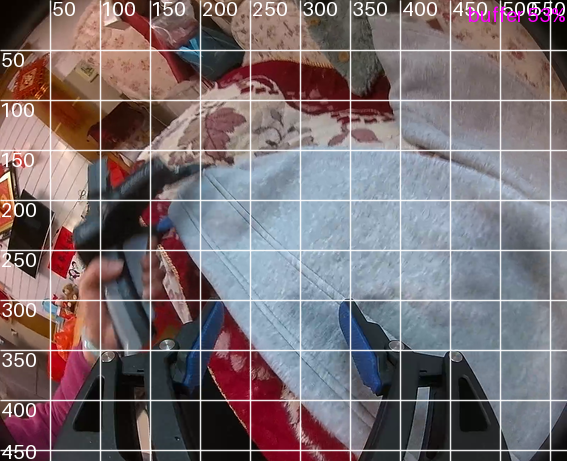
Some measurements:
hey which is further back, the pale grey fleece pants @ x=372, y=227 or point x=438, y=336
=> the pale grey fleece pants @ x=372, y=227
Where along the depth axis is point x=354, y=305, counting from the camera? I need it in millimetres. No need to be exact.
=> around 106 mm
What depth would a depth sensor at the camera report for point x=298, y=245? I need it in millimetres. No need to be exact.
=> around 176 mm
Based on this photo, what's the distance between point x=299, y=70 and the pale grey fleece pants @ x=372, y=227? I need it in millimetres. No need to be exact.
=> around 435 mm
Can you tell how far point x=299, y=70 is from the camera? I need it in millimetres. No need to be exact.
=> around 370 mm
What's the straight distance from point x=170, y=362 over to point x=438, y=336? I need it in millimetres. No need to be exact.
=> around 135 mm
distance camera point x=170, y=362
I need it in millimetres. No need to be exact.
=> around 66 mm
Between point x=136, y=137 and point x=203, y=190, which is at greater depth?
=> point x=136, y=137
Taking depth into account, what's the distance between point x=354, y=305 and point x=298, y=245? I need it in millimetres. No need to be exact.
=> around 80 mm
